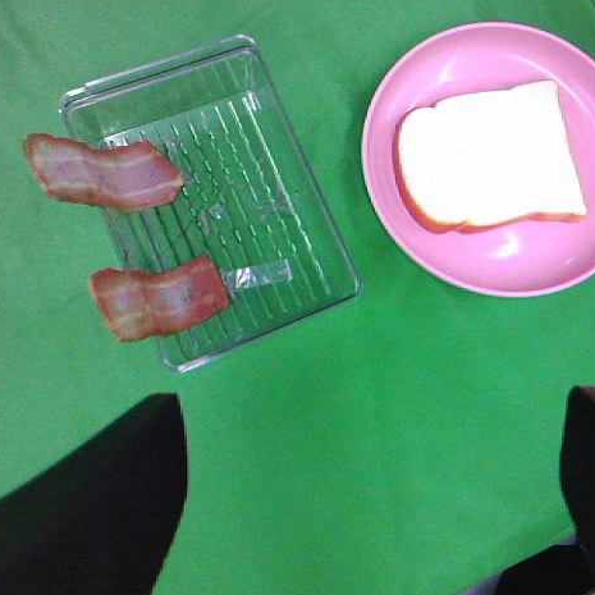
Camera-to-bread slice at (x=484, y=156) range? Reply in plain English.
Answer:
It's roughly 45.6 centimetres from the lens.
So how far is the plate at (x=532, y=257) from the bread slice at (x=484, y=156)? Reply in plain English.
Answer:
8.3 centimetres
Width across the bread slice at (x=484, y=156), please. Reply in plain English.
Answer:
Approximately 12.9 centimetres.
